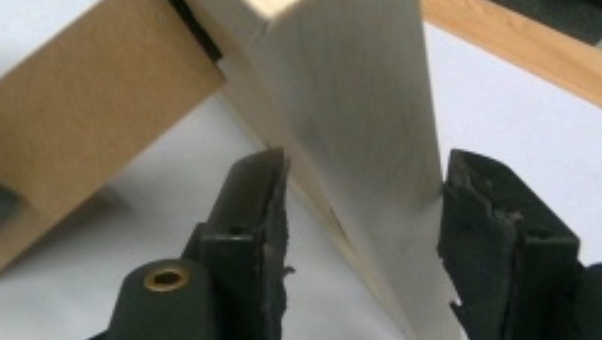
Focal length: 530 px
### What is the distance between the camera and point <370, 47>? Answer in centimeters.
~6.8 centimeters

### What distance separates point <368, 184> from the camera? Answer in centimeters.
~9.1 centimeters

### Figure out whether point <206, 84> or point <140, 231> is nearer the camera.
point <206, 84>

### Which has more distance from the camera: point <30, 311> or point <165, 121>?
point <30, 311>

